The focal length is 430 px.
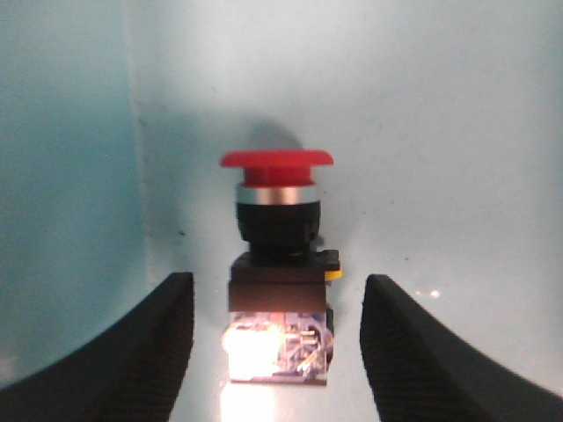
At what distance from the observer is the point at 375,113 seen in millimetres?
173

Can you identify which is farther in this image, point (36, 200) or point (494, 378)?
point (36, 200)

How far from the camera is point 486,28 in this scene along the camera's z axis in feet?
0.551

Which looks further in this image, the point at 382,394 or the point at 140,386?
the point at 382,394

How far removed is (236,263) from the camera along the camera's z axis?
148mm

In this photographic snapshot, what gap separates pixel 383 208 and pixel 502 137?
5.3 cm

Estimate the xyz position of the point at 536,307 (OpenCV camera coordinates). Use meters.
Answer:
(0.102, 0.042, 0.174)

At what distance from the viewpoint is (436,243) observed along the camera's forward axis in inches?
6.90

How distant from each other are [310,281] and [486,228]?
0.080 metres

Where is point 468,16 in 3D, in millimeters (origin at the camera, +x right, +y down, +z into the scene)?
(73, -71, 168)

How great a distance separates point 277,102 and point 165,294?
0.100 m

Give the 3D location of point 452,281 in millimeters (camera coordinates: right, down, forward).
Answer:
(70, 33, 176)

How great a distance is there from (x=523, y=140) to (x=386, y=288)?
0.106 metres

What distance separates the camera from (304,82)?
0.570 feet

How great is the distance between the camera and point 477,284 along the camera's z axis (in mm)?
175

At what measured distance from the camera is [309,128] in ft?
0.573

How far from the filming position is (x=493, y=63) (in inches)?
6.64

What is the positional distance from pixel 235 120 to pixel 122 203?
0.054 metres

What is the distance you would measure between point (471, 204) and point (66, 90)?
6.09 inches

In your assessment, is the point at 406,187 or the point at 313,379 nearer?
the point at 313,379

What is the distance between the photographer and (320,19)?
0.563 feet

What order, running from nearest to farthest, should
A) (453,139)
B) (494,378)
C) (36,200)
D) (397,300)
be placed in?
(494,378) → (397,300) → (36,200) → (453,139)

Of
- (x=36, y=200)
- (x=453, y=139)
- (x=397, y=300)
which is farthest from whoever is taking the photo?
(x=453, y=139)
